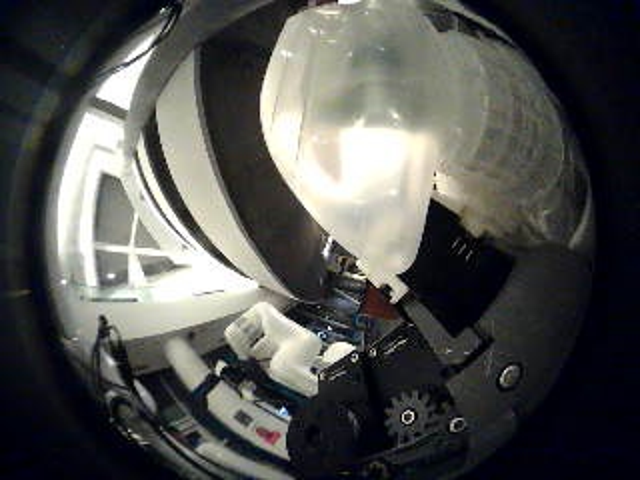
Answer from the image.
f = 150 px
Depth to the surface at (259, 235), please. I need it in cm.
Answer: 200.3 centimeters
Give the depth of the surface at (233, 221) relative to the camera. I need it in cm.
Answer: 163.9 centimeters
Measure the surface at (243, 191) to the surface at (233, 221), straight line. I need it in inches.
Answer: 14.7 inches
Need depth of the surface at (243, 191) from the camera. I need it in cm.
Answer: 156.8 centimeters
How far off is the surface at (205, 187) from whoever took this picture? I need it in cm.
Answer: 137.3 centimeters
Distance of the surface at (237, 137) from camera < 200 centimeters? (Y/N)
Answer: Y
